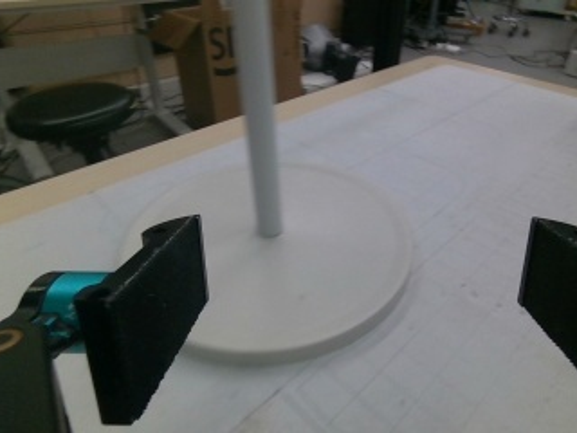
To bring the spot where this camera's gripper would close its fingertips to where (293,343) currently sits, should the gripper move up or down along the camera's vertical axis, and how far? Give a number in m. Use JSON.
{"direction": "down", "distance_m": 0.062}

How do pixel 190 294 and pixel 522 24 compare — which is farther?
pixel 522 24

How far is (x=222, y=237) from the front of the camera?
288 mm

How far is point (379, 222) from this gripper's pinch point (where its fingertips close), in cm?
19.2

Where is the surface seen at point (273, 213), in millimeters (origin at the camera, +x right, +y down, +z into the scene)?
(-10, -2, 277)

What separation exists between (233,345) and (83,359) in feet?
0.27

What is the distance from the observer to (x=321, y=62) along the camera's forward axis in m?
2.48

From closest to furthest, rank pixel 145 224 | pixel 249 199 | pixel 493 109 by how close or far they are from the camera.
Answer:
1. pixel 145 224
2. pixel 249 199
3. pixel 493 109

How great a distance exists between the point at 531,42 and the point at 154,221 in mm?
4128

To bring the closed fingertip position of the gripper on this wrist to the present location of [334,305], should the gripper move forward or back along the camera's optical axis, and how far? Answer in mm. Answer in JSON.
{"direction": "forward", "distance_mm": 120}

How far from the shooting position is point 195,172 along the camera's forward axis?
0.39m

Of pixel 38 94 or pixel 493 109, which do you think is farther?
pixel 38 94

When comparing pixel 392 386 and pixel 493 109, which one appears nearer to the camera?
pixel 392 386

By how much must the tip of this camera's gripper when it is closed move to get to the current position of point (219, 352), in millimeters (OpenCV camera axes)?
(-57, 66, 100)

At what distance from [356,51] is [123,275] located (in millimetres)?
2809

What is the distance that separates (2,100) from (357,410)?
1863 millimetres

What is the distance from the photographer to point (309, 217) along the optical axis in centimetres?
30.5

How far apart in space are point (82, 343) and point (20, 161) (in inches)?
72.61

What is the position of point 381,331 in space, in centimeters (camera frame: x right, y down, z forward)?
(5.5, 6.8, 22.8)

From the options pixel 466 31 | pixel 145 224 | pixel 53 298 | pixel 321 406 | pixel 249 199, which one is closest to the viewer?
pixel 53 298

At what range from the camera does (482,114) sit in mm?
515

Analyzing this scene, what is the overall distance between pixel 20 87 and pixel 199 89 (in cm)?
67.3

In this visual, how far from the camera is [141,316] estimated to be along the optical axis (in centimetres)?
7.4

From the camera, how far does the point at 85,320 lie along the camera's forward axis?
0.07 m

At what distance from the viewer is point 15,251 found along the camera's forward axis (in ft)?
0.98

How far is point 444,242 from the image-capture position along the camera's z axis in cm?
29.3

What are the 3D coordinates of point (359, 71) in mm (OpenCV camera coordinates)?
(427, -864, 2289)
